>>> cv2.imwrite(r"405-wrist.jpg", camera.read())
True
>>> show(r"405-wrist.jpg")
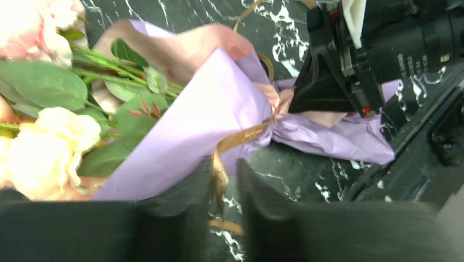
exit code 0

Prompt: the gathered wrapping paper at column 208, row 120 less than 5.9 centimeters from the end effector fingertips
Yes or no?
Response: Yes.

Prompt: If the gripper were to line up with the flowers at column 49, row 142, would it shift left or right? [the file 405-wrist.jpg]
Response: Left, no doubt.

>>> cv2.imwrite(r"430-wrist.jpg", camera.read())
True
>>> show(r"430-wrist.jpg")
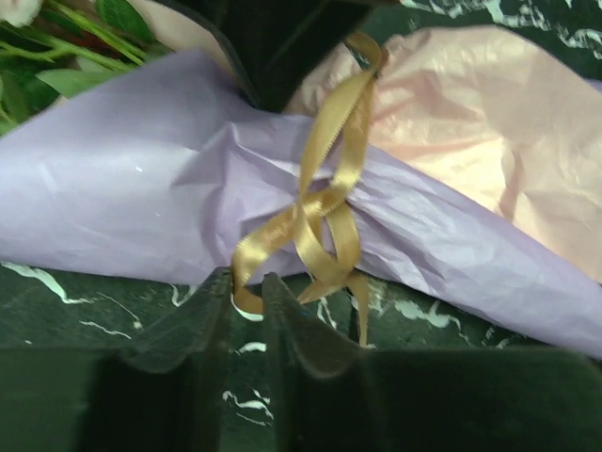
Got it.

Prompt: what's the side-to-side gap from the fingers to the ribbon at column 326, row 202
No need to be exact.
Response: From here, 3 centimeters right.

